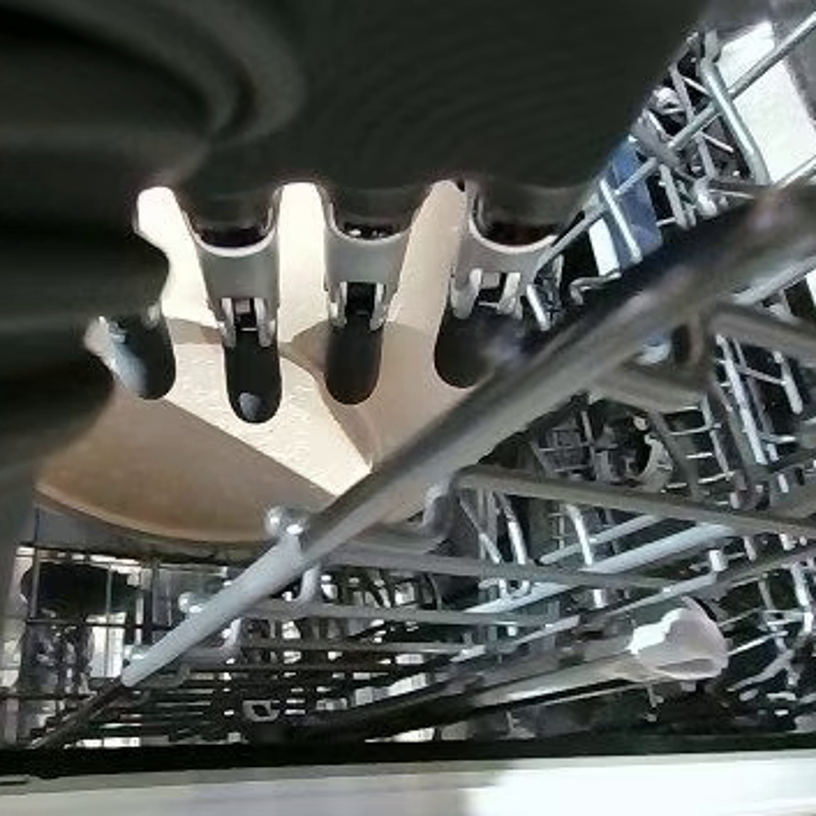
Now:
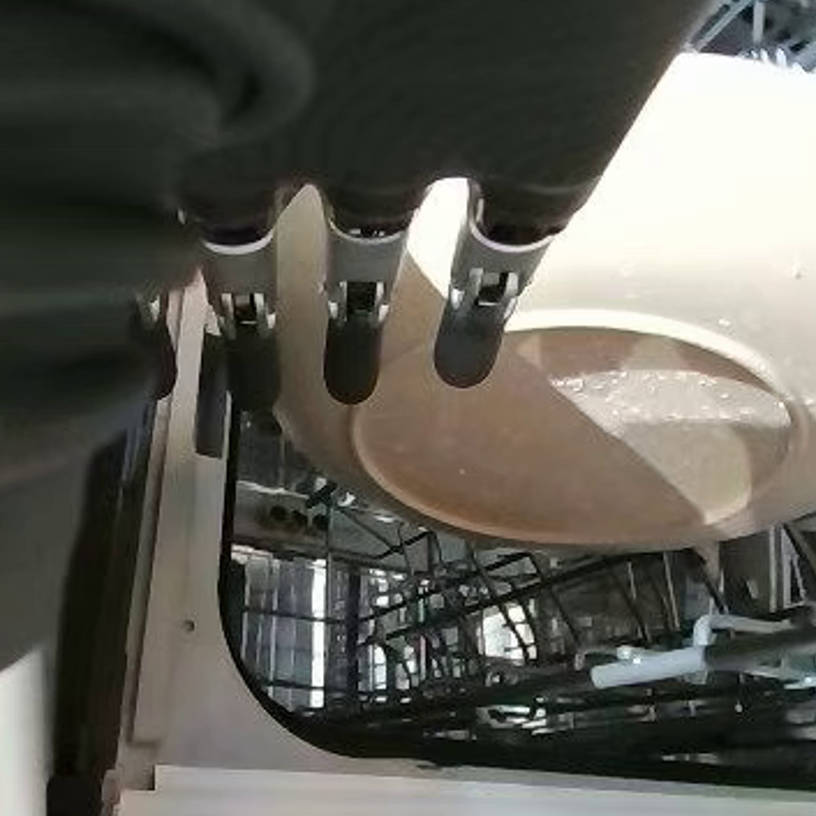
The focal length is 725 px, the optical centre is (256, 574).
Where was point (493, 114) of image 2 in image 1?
on the gripper
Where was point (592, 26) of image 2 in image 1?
on the gripper
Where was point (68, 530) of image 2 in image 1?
on the gripper
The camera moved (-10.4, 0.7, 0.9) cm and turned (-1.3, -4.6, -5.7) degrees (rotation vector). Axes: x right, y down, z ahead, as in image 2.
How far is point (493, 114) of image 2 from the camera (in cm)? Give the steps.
In image 1: it moves with the camera, so can't triangulate
Depth ≈ 6.9 cm
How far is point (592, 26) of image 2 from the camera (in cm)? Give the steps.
In image 1: it moves with the camera, so can't triangulate
Depth ≈ 6.0 cm
